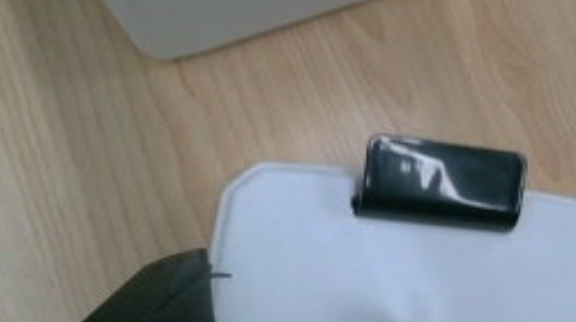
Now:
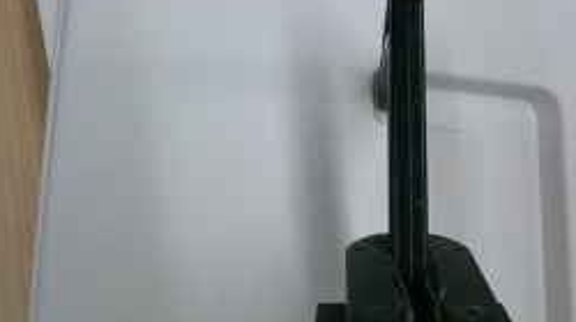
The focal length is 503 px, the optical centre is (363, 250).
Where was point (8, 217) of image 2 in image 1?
out of view
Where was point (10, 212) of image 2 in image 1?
out of view
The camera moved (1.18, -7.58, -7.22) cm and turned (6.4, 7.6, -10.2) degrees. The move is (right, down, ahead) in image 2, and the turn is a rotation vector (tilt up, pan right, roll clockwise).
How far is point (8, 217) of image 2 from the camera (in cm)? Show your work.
Same point in image 1: out of view, so can't triangulate
Estimated depth ≈ 27.5 cm
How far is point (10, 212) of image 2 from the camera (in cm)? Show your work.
Same point in image 1: out of view, so can't triangulate
Estimated depth ≈ 27.6 cm
